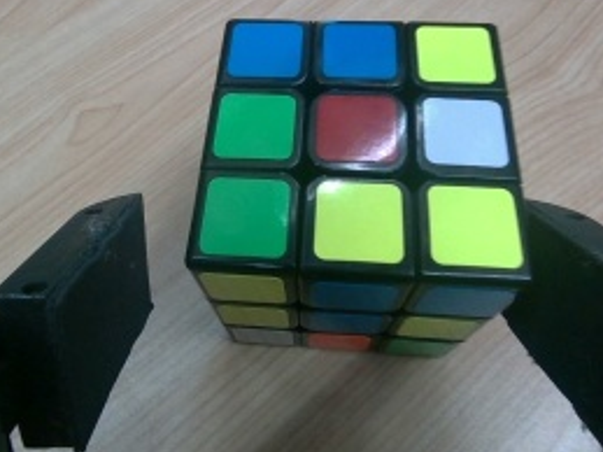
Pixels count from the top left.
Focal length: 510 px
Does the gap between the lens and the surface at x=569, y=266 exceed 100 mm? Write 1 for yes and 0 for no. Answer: 0
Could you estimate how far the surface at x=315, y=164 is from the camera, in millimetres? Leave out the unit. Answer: 79
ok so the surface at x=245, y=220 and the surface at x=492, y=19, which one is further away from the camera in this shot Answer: surface at x=492, y=19
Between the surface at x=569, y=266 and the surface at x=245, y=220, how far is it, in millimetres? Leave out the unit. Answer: 52
